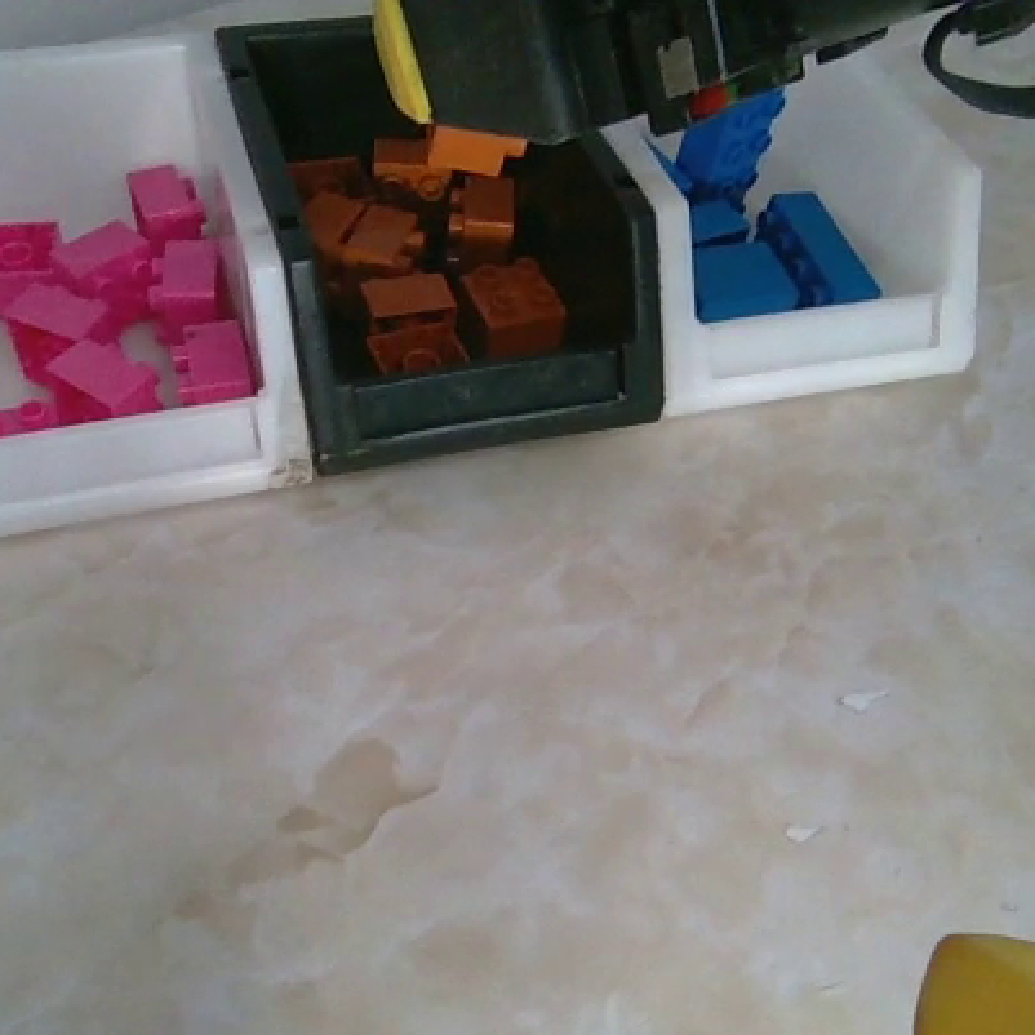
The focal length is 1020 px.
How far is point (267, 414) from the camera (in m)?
0.31
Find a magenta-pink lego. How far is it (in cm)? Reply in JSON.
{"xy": [11, 256], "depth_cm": 38.7}
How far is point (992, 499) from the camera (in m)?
0.36
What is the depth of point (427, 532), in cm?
34.6
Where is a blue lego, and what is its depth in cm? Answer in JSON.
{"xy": [824, 267], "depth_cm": 38.1}
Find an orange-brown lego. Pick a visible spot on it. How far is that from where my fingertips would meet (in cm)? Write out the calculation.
Where the fingertips would meet: at (412, 983), depth ≈ 9.4 cm
Orange-brown lego: at (452, 150), depth ≈ 36.7 cm
Forward = object depth - fingertip depth = 36.7 - 9.4 = 27.3 cm
Right of the fingertips ≈ 1.7 cm
Down from the fingertips ≈ -20.2 cm
Straight-line distance = √(forward² + right² + down²) = √(27.3² + 1.7² + (-20.2)²) = 34.0 cm
